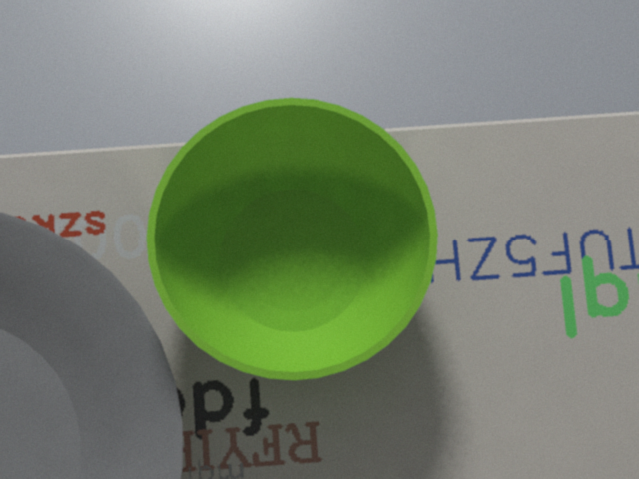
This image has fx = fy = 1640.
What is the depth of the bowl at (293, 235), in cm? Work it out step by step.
Physical size ≈ 11.0 cm
Opposite edges: (190, 339), (392, 137)
Size in the image = √((392 - 190)² + (339 - 137)²) = 286 px
Distance from the camera = focal length × physical size / size in the image = 1640 × 11.0 / 286 = 63.1 cm
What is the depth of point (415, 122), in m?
1.622
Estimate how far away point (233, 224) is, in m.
0.665
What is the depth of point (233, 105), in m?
1.624
